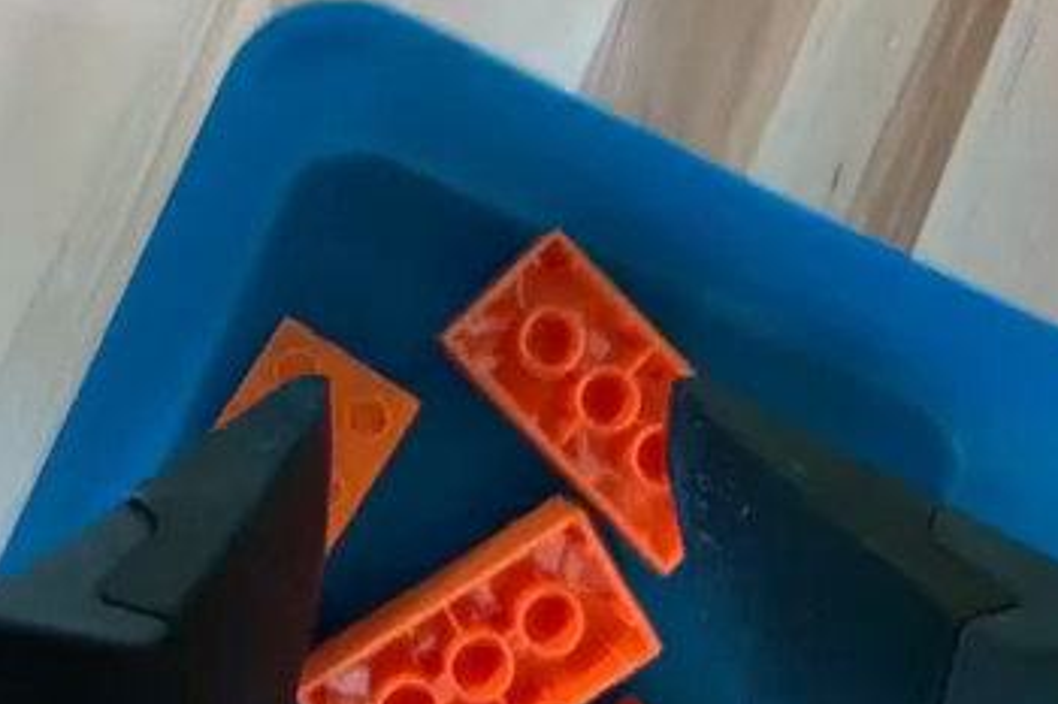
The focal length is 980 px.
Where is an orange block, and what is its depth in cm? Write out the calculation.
Position in the image: (557, 348)
Endpoints: (551, 457), (667, 346)
Apparent size = √((667 − 551)² + (457 − 346)²) = 161 px
Physical size ≈ 3.2 cm
Distance from the camera = focal length × physical size ÷ apparent size = 980 × 3.2 ÷ 161 = 19.5 cm
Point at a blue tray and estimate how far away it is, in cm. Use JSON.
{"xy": [391, 158], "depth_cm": 20.8}
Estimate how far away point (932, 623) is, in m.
0.060
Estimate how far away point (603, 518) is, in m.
0.206
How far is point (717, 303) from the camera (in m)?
0.212
